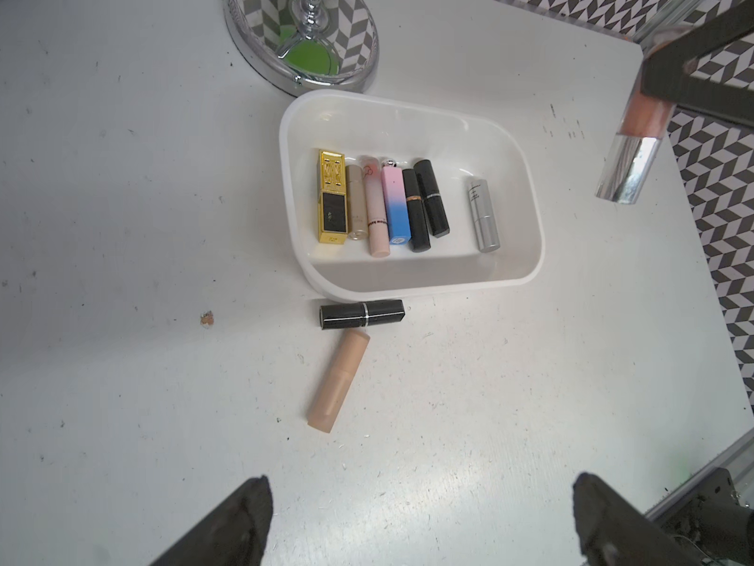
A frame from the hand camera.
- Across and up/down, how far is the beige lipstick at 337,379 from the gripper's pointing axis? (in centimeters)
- 6.1 cm to the left / 9.4 cm down
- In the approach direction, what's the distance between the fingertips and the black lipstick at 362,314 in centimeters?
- roughly 19.1 cm
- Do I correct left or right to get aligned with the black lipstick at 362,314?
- left
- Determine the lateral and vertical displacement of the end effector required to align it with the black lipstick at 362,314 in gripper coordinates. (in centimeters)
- 4.0 cm to the left / 5.1 cm down
